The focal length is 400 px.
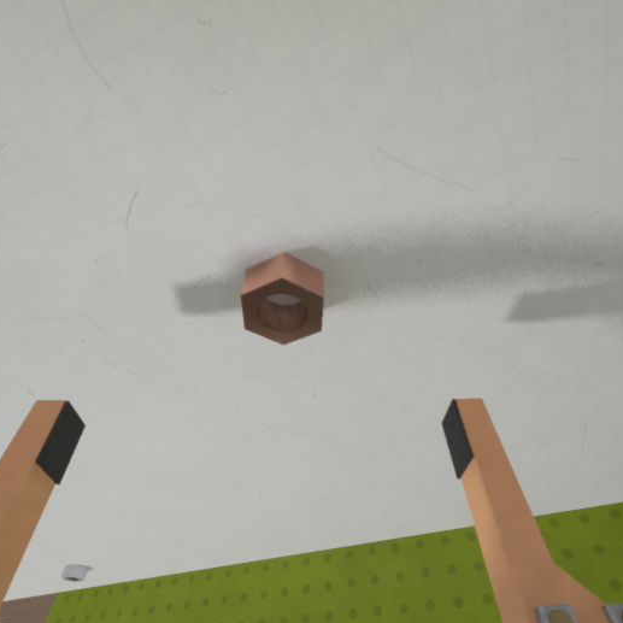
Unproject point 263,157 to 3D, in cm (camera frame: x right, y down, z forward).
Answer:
(-1.3, -4.2, 10.9)

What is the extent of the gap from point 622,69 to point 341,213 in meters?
0.075

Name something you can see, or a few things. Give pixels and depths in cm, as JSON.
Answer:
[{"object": "nut", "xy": [278, 316], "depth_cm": 14.0}]

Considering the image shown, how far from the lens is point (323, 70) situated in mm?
94

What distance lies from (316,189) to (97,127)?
0.192ft

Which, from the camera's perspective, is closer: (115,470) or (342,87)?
(342,87)

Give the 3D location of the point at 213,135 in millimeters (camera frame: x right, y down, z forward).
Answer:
(-25, -46, 105)

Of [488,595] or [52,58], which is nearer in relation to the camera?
[52,58]

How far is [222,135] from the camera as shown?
10.5 cm

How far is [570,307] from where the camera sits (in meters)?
0.145

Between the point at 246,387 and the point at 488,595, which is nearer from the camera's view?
the point at 246,387

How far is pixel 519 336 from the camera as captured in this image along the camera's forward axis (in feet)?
0.510

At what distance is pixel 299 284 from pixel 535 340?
0.328 ft

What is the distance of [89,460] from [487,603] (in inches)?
19.36

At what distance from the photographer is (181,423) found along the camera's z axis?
0.651 ft

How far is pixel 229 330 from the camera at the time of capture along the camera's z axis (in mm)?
154

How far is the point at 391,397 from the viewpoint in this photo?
183mm

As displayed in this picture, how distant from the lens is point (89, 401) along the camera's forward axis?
18.6 cm
